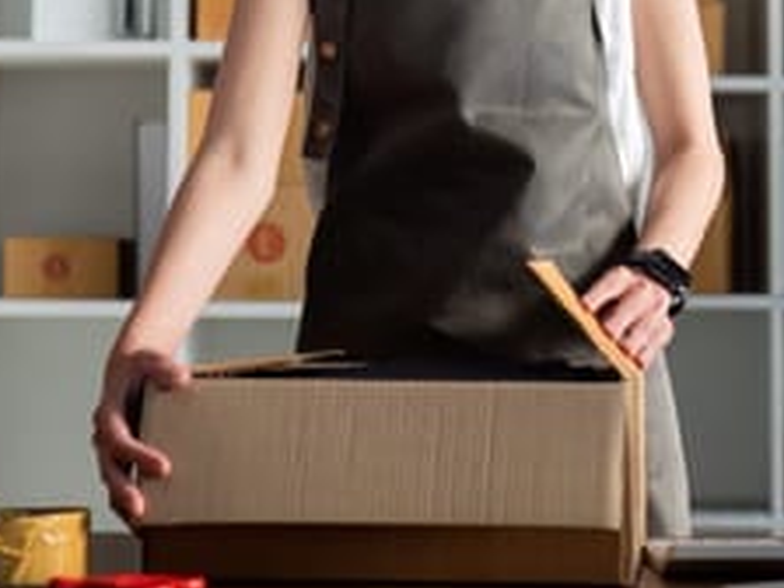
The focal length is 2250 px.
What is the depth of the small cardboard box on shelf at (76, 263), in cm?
406.6
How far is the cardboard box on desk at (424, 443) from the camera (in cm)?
137.2
